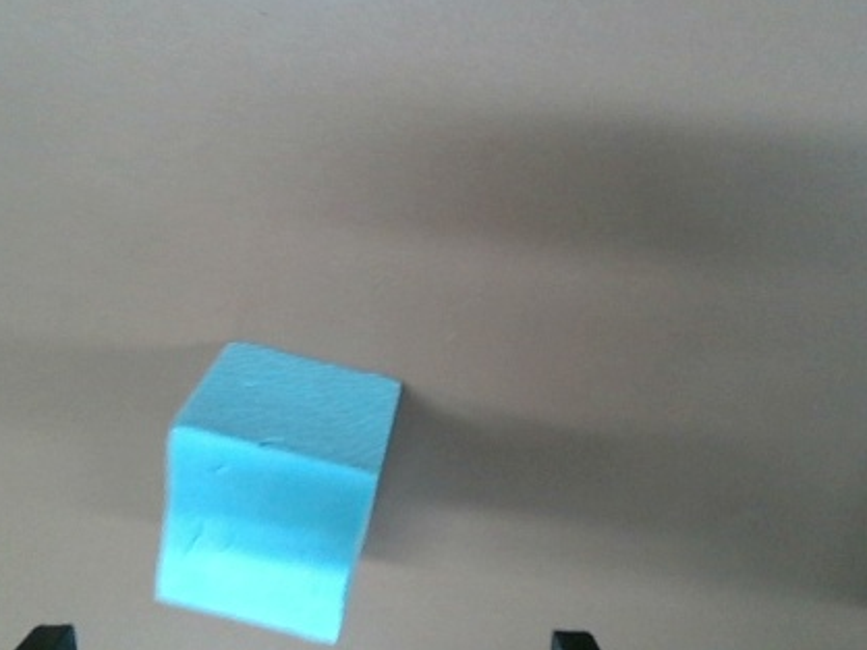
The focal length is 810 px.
How far away does the resting block at (278, 437) sit from the point where this was shot (millimeters)?
Answer: 227 millimeters.
For my lab report, what is the width of the resting block at (278, 437) (millimeters)?
Answer: 58 millimeters.
The resting block at (278, 437) — how long is it (millimeters)?
Answer: 86 millimeters.
